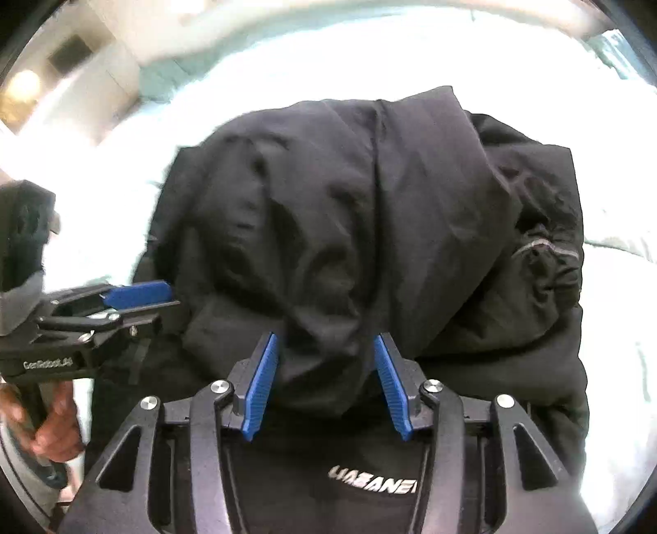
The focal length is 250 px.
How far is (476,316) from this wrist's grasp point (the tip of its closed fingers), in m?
0.091

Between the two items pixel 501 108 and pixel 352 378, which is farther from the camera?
pixel 501 108

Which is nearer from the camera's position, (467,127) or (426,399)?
(426,399)

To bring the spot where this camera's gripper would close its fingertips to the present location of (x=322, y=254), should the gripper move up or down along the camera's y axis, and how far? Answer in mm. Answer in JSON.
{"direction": "up", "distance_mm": 45}

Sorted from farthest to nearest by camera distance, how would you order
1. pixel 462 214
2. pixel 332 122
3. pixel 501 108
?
1. pixel 501 108
2. pixel 332 122
3. pixel 462 214

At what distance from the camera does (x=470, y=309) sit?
0.138 meters

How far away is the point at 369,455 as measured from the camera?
0.138m

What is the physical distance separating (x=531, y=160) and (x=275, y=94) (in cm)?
36.0

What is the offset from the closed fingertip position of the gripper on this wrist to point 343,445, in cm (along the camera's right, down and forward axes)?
(1.0, 8.0, 1.4)

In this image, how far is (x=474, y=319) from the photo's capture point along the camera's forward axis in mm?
135

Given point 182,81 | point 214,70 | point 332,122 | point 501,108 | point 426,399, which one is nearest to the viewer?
point 426,399

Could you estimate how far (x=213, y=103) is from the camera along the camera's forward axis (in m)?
0.361

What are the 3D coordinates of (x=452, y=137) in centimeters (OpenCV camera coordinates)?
(6.5, -7.1, 10.5)

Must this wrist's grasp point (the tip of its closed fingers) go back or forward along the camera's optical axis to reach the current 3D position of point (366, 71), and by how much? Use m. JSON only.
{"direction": "forward", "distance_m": 0.159}

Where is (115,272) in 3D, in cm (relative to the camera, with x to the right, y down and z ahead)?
(-31.1, -0.3, 27.4)

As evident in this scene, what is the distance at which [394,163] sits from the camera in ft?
0.391

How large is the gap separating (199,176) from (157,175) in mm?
311

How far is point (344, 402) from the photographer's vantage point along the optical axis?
0.122m

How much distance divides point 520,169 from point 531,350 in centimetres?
12.5

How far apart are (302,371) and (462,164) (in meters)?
0.126

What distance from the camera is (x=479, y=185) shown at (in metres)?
0.095

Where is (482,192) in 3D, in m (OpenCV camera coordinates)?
(0.071, -0.037, 0.095)

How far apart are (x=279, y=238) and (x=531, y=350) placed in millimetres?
177

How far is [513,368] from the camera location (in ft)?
0.418

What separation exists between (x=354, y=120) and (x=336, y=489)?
9.60 inches

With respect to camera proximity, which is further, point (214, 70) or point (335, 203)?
point (214, 70)

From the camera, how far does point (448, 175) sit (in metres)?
0.104
